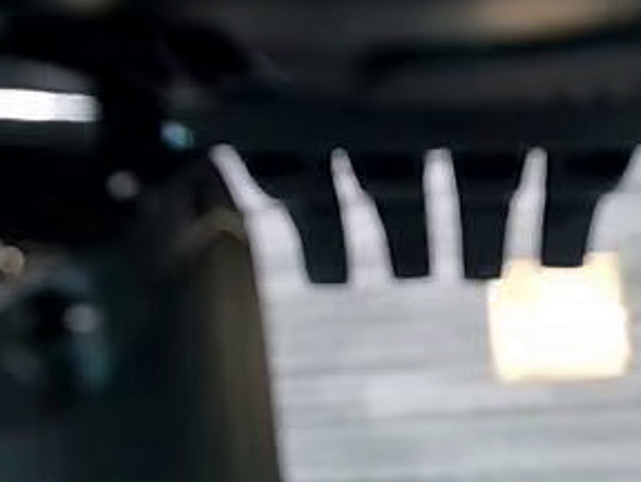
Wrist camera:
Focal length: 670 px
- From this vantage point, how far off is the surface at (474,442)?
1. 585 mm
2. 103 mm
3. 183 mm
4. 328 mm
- 1
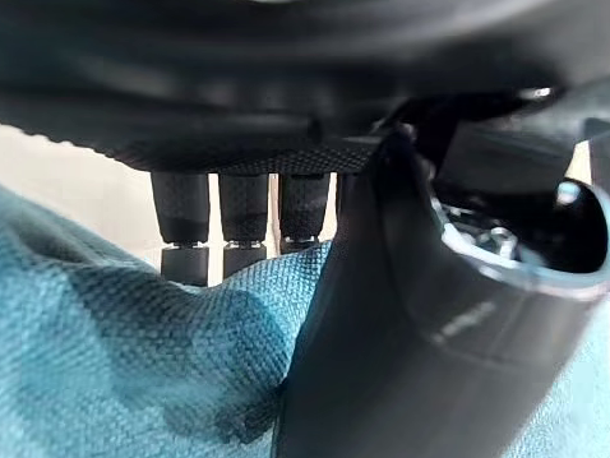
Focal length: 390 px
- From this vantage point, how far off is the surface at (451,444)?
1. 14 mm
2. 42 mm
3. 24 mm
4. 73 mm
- 4
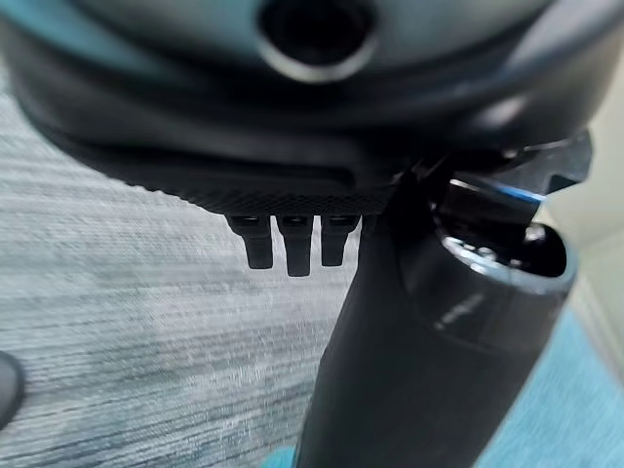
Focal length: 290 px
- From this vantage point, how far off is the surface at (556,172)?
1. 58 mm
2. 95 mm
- 1
